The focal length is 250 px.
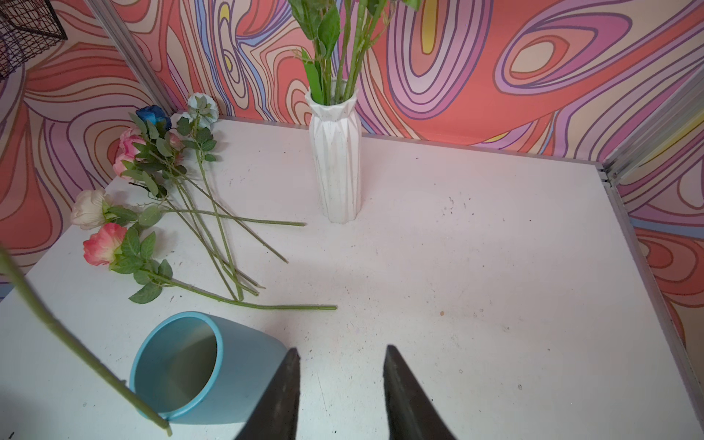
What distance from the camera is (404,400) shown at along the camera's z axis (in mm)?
70

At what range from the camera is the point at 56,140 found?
54.5 cm

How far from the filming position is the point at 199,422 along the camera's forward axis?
203 mm

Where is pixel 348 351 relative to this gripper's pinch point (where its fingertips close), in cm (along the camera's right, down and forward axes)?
(1.2, 14.1, 28.9)

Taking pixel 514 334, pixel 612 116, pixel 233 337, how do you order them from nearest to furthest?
pixel 233 337 → pixel 514 334 → pixel 612 116

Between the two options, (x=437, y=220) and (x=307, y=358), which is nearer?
(x=307, y=358)

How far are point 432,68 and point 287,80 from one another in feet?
1.15

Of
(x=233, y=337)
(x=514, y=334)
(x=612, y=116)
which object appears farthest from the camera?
(x=612, y=116)

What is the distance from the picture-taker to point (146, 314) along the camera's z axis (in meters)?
0.44

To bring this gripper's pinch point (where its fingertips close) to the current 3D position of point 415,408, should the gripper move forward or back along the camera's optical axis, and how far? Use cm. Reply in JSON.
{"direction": "back", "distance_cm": 3.0}

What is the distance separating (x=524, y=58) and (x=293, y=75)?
0.50 m

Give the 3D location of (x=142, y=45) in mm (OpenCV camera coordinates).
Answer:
(-522, -430, 652)

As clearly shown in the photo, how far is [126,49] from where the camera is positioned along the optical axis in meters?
0.64

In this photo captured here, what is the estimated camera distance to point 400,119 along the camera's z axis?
2.067ft

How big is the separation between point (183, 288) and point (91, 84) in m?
0.54

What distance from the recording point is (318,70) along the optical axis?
311 millimetres

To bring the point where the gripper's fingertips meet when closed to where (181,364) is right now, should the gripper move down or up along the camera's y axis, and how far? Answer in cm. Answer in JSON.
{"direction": "down", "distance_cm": 8.2}

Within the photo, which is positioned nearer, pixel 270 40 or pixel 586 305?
pixel 586 305

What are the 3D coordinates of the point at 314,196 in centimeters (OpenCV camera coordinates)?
(-5.8, -4.9, 55.2)

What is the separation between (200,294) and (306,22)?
17.04 inches

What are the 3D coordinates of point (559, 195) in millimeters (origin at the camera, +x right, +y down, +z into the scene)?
(456, -47, 511)

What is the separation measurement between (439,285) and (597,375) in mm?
230

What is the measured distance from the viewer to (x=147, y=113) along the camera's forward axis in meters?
0.60

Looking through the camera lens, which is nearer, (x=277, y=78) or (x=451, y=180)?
(x=451, y=180)

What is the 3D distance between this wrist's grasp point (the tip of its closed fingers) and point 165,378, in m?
0.21

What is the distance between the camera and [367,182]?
562 millimetres

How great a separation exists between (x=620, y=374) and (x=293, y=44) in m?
0.80
